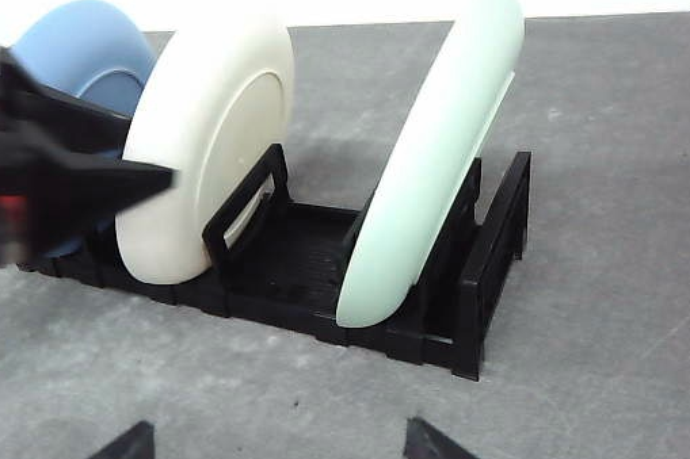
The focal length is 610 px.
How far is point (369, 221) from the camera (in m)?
0.260
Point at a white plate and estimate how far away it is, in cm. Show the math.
Position in the image: (216, 102)
Endpoints: (133, 275), (263, 14)
Apparent span = √((263 − 133)² + (275 − 14)²) = 292 px
Physical span ≈ 17.9 cm
Depth = focal length × physical span / apparent span = 610 × 17.9 / 292 = 37.4 cm
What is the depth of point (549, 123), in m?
0.506
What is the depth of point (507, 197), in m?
0.343
